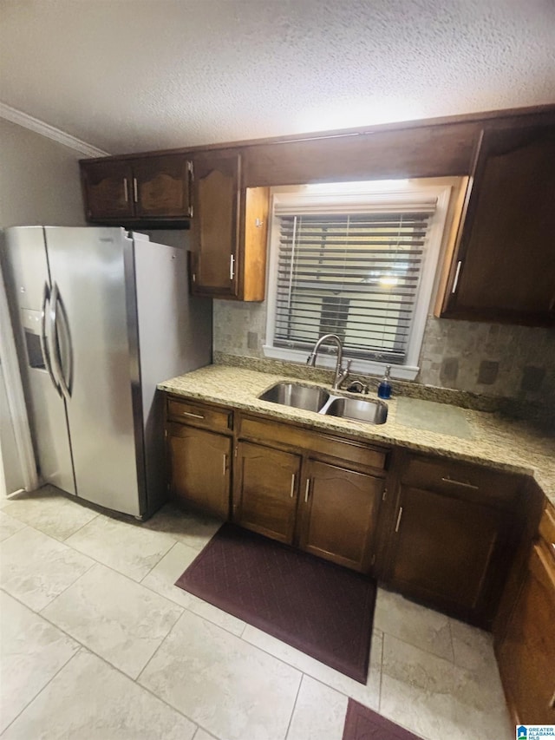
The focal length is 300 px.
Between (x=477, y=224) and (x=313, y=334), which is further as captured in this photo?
(x=313, y=334)

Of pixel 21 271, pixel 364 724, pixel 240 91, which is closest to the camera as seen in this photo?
pixel 364 724

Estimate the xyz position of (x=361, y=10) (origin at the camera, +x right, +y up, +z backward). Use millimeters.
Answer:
(253, 1086, -918)

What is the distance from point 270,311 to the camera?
2227 millimetres

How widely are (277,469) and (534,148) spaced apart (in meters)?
1.90

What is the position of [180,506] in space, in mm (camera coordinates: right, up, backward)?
(-685, -964, -2150)

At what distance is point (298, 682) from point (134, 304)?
188 centimetres

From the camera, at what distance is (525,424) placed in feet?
5.33

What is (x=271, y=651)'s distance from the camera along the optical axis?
4.36 feet

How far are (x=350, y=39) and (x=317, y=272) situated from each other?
1154 mm

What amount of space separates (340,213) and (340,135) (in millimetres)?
455

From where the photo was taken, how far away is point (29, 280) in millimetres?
1771

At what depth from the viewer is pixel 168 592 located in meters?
1.55

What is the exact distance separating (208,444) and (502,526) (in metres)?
1.52

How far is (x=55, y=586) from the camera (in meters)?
1.55

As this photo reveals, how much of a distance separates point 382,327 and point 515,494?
1134 millimetres

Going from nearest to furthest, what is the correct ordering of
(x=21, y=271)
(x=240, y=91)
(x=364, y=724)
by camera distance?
1. (x=364, y=724)
2. (x=240, y=91)
3. (x=21, y=271)

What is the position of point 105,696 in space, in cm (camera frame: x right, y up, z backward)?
(-65, -124, -116)

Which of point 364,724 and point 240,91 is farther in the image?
point 240,91

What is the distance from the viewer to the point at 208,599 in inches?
59.8

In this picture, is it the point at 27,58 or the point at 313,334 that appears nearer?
the point at 27,58

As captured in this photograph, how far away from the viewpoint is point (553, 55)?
1.03 meters

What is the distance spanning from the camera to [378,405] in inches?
74.0
